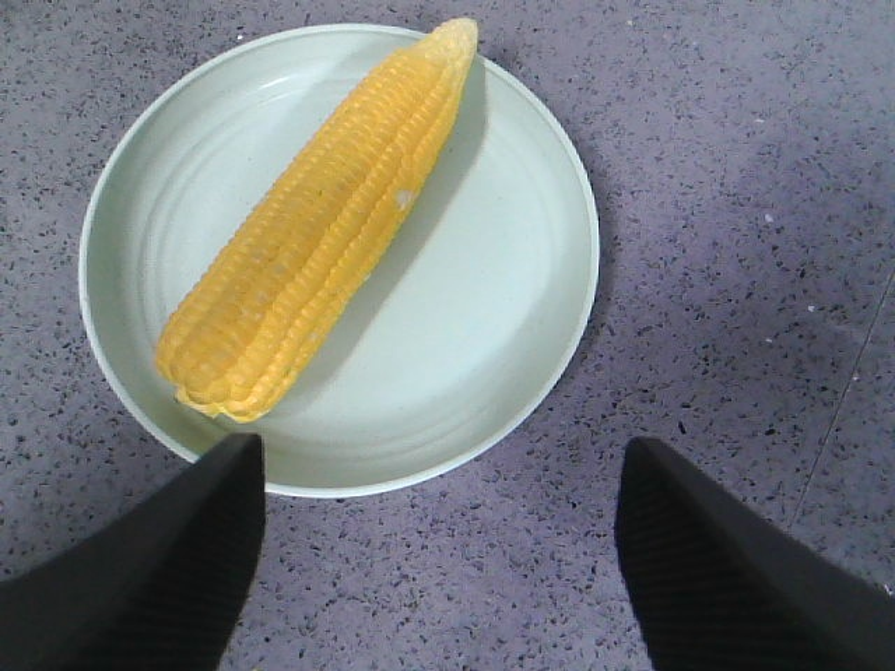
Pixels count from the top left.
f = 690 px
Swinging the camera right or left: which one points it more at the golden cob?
Left

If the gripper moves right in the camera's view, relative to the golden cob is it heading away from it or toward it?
Away from it

